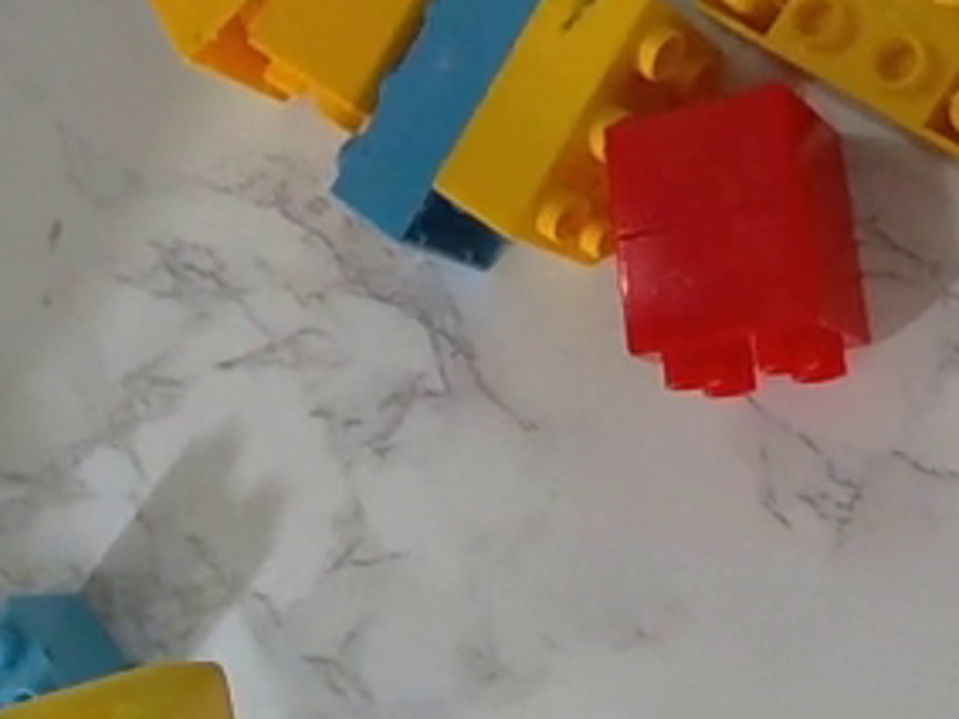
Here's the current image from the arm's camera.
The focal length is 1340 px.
Operator: Suppose a robot must pull the red brick near (733, 239), not push it, so it lines up with the image centre. Which side of the red brick near (733, 239) should the gripper hold, right or left?
Robot: left
Operator: Turned upside down by a half turn, would the image show the long yellow brick near (903, 18) in its right half?
Robot: no
Operator: To shift a digital zoom from framing the red brick near (733, 239) to framing the long yellow brick near (903, 18), which horizontal direction must the view pan in the image, left or right?
Robot: right
